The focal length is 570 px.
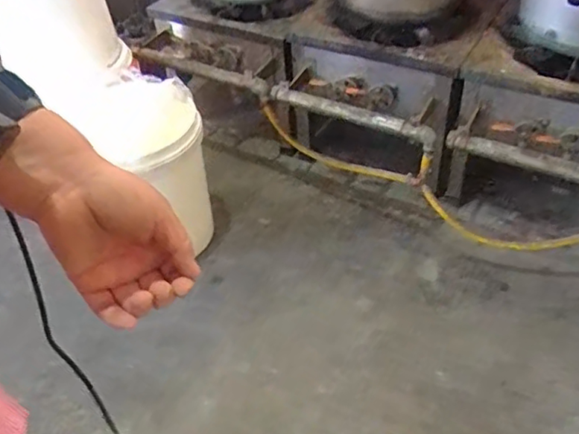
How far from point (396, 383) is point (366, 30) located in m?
0.848

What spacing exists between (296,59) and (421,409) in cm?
89.8

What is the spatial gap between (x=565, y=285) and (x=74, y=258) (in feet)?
4.192

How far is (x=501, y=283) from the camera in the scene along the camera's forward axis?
136.2cm

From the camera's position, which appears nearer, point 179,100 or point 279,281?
point 179,100

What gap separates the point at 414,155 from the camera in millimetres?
1382

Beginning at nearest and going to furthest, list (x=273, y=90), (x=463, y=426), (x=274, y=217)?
(x=463, y=426), (x=273, y=90), (x=274, y=217)

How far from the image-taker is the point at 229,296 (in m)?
1.384

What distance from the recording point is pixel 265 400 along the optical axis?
1173 millimetres

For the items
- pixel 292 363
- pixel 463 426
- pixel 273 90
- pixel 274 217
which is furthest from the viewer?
pixel 274 217

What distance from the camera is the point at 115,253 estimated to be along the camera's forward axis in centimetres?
40.4

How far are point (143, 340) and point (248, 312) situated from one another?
243mm

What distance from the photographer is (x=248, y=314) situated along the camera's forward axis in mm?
1343

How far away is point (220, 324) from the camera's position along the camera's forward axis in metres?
1.320

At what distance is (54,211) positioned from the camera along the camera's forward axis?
37.7cm

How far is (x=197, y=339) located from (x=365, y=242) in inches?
19.46

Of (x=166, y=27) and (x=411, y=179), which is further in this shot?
(x=166, y=27)

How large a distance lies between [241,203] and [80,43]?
0.562 m

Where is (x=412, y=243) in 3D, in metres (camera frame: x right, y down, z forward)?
(0.319, 0.068, 1.466)

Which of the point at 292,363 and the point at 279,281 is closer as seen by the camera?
the point at 292,363

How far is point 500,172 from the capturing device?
1.581 m

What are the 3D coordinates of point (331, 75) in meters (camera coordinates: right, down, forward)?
(0.106, -0.349, 1.436)

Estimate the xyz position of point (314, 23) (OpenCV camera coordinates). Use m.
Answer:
(0.067, -0.500, 1.512)
